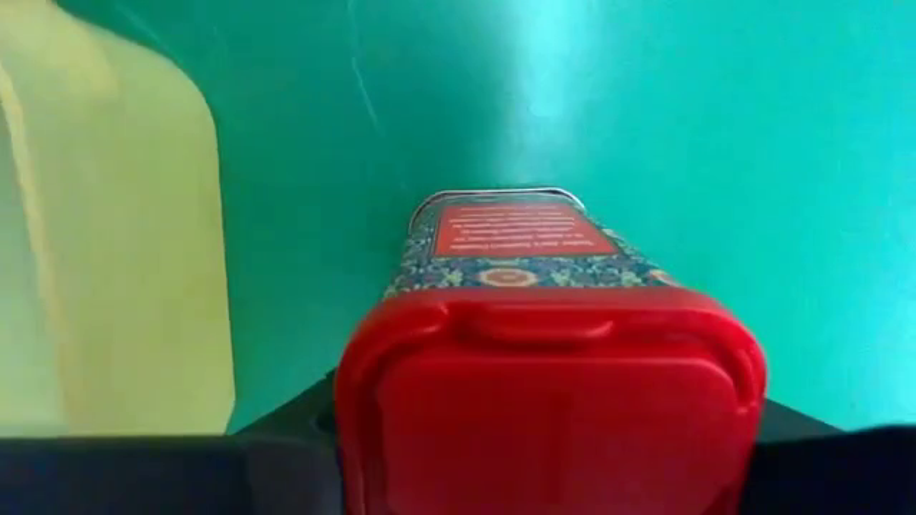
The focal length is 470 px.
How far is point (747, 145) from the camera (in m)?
0.12
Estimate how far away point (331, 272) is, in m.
0.13
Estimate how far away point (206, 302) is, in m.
0.12
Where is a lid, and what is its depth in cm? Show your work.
Position in the image: (546, 399)
Edge pixels: (335, 401), (762, 401)
Size in pixels = 762 − 335 = 427 px
True size ≈ 4.9 cm
Depth = focal length × true size ÷ size in pixels = 470 × 4.9 ÷ 427 = 5.4 cm
